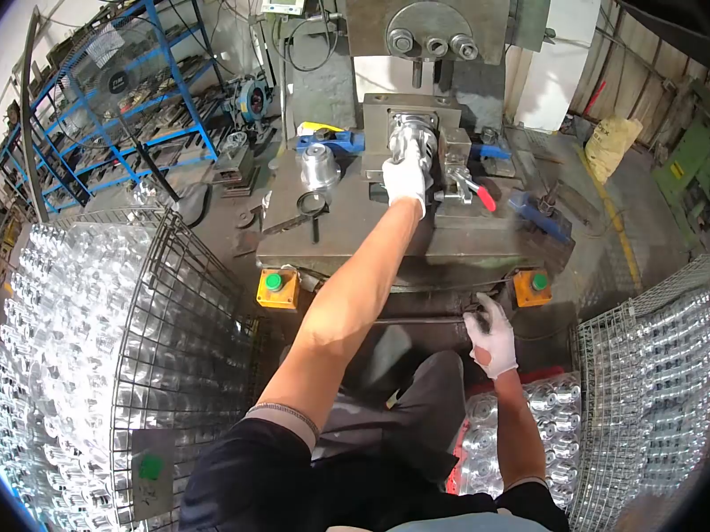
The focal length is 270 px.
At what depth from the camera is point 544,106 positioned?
4.854 feet

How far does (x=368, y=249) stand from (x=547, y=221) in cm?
37.1

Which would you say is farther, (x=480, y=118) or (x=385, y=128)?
(x=480, y=118)

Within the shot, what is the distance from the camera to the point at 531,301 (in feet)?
1.598

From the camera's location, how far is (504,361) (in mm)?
366

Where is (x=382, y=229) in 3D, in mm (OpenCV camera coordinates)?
(39, -51, 376)

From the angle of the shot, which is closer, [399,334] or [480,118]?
[480,118]

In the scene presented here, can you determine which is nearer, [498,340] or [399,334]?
[498,340]

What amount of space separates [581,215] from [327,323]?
5.525 feet

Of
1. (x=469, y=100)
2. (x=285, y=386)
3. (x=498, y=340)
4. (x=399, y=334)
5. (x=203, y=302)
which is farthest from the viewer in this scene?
(x=399, y=334)

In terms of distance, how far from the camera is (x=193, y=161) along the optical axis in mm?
1646

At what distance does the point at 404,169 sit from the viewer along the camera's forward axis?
41.5 cm

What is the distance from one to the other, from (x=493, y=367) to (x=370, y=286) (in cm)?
23.6

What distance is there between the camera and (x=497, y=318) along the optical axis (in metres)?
0.387

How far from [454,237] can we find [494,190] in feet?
0.470

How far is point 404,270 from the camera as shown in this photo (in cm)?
58.0

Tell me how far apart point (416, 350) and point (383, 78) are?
1.720 m

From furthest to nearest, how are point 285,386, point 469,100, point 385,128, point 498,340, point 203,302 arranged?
point 203,302 → point 469,100 → point 385,128 → point 498,340 → point 285,386

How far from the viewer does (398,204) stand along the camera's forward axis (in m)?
0.386

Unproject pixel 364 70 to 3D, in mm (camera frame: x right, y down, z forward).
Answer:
(71, -1367, 1553)

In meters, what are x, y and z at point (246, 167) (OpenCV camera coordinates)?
(-0.656, -0.594, 1.484)

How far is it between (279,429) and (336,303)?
6.60 inches

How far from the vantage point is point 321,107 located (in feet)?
2.039
